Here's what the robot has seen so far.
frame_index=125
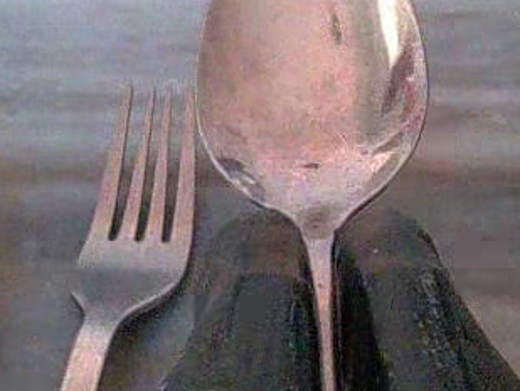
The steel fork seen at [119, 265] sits 5.2 inches from the camera.
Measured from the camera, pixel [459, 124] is 6.7 inches away.
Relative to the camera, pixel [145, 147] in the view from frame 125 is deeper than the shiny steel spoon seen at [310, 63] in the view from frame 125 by 1.3 inches.
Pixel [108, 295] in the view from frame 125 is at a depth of 4.9 inches.
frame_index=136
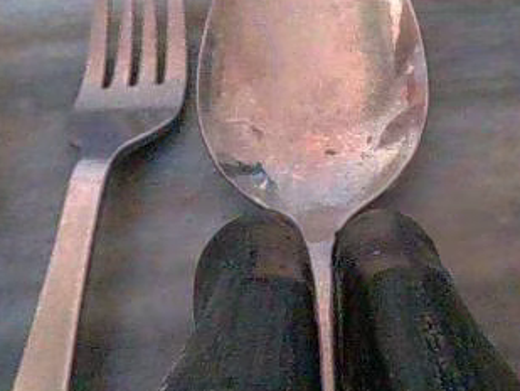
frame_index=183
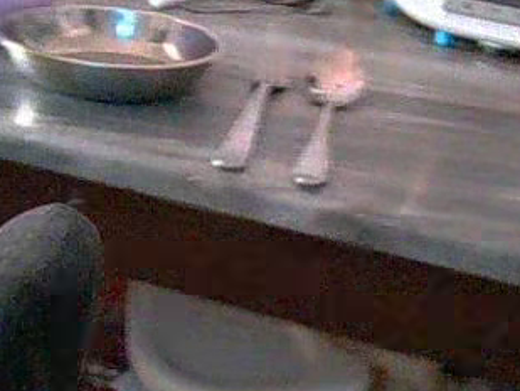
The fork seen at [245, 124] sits 16.3 inches from the camera.
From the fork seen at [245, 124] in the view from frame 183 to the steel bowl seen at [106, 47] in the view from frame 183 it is 5.1 inches.
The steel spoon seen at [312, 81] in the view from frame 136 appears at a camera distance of 4.8 inches.
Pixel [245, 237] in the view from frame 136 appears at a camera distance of 3.8 inches.
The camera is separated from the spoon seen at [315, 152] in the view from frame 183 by 15.3 inches.
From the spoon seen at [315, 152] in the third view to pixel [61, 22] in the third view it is 8.3 inches.
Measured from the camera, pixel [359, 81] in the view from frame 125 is 4.8 inches away.
